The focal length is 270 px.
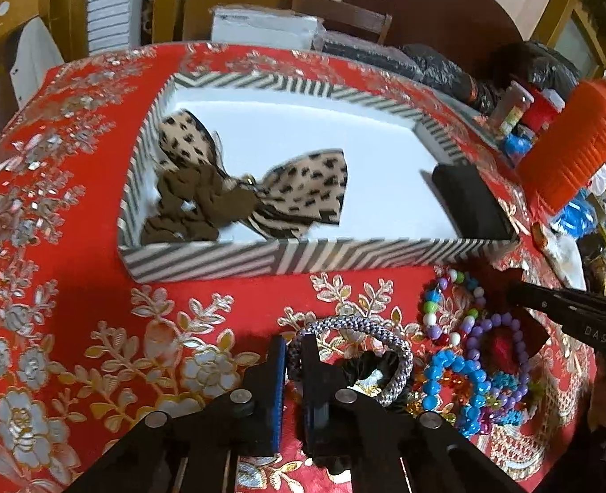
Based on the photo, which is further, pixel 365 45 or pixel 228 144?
pixel 365 45

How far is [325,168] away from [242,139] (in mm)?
105

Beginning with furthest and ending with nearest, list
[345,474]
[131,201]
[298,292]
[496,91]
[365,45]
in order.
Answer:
[496,91]
[365,45]
[298,292]
[131,201]
[345,474]

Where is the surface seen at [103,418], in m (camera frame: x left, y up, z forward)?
(0.100, -0.083, 0.089)

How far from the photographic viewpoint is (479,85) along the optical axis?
31.46 inches

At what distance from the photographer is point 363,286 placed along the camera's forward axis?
0.580 feet

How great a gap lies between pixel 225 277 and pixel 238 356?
1.81 inches

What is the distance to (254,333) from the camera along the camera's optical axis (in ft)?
0.46

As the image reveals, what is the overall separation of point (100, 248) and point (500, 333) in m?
0.29

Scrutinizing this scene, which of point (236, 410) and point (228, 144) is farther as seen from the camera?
point (228, 144)

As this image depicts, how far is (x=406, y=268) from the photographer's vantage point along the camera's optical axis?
19.6cm

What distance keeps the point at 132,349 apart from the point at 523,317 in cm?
27.8

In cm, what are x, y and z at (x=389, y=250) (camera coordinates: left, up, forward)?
(-5.2, -0.2, 16.0)

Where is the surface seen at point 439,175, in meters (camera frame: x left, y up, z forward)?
(-0.148, 0.079, 0.264)

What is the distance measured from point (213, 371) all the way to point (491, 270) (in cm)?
23.8

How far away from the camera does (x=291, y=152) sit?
236 mm

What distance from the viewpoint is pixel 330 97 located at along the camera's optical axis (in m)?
0.30

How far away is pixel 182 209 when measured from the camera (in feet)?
0.45

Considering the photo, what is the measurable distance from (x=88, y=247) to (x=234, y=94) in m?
0.22

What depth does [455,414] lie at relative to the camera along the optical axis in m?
0.13

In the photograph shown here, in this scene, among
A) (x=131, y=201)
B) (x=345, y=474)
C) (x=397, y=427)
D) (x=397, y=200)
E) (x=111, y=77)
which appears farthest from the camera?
(x=111, y=77)

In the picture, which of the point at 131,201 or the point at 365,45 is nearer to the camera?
the point at 131,201

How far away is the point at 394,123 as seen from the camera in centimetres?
33.9
